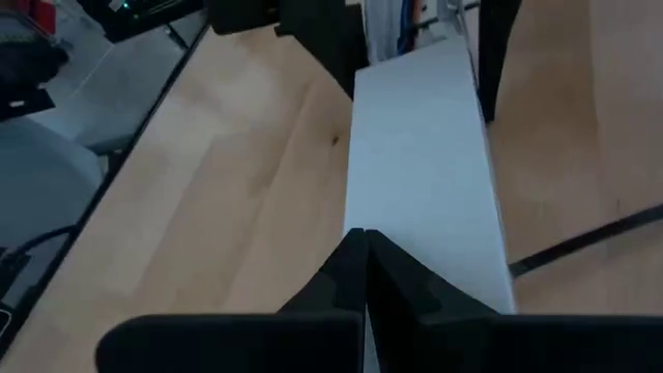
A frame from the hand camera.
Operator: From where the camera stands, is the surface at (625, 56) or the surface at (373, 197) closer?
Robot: The surface at (373, 197) is in front.
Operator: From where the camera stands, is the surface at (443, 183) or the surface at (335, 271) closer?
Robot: The surface at (335, 271) is in front.
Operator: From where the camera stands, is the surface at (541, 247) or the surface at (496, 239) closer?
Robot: The surface at (496, 239) is in front.
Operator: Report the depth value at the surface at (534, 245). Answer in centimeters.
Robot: Around 11.5 cm.
